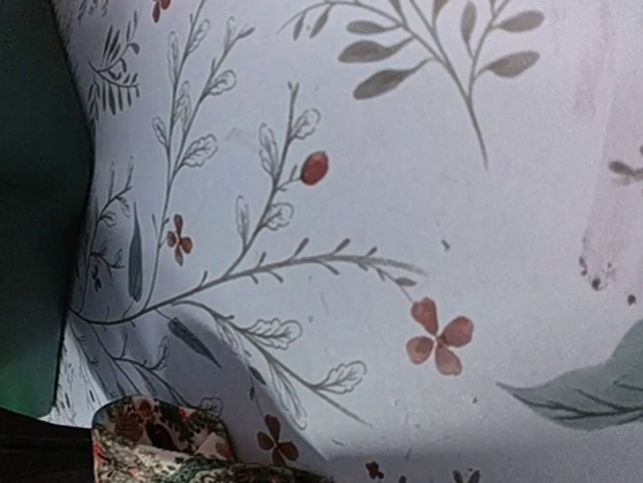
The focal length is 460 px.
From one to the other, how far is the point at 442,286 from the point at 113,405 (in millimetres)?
99

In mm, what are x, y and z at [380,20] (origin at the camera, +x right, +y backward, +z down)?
(10, -72, -37)

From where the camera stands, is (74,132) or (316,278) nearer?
(316,278)

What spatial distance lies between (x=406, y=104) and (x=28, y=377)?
11.80 inches

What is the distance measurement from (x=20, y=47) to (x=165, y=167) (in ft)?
0.455

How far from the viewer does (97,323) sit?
0.634ft

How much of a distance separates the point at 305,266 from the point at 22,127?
5.50 inches

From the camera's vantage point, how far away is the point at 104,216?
0.172 metres

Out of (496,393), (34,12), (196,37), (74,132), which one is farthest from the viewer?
(34,12)

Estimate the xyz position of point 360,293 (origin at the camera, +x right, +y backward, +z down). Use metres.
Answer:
(0.007, -0.081, 0.009)

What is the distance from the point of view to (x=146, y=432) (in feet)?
0.373

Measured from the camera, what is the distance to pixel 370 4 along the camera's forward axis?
0.240 feet

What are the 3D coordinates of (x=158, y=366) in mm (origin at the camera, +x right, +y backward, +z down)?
(-55, -146, 42)

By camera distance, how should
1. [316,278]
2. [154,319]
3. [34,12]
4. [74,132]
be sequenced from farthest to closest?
[34,12]
[74,132]
[154,319]
[316,278]

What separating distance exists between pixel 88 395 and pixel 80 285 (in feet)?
0.225

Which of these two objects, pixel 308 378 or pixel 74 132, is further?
pixel 74 132

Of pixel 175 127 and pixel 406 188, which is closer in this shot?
pixel 406 188

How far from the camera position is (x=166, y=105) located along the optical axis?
127mm

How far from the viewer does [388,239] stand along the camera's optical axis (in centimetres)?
7.5

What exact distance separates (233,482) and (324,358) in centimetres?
3.6

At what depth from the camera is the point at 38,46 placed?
0.629ft

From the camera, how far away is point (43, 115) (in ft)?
0.533

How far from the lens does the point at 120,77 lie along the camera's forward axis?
0.500 feet
